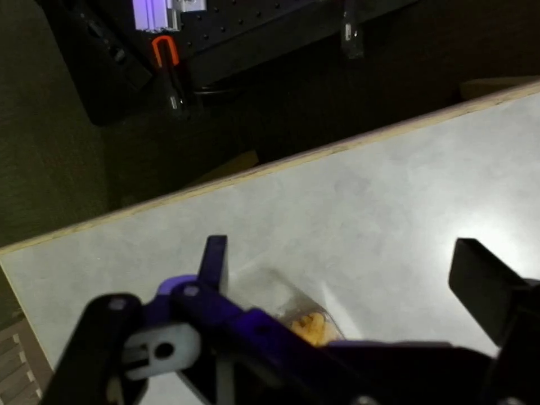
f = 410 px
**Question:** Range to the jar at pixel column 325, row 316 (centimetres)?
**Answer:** 59.0 cm

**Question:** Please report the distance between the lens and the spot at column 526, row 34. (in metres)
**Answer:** 1.088 m

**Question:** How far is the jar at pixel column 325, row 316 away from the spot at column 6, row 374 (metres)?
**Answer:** 0.964 m

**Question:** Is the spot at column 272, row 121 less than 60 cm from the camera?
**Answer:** no

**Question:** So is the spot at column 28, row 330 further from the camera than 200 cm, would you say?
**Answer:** no

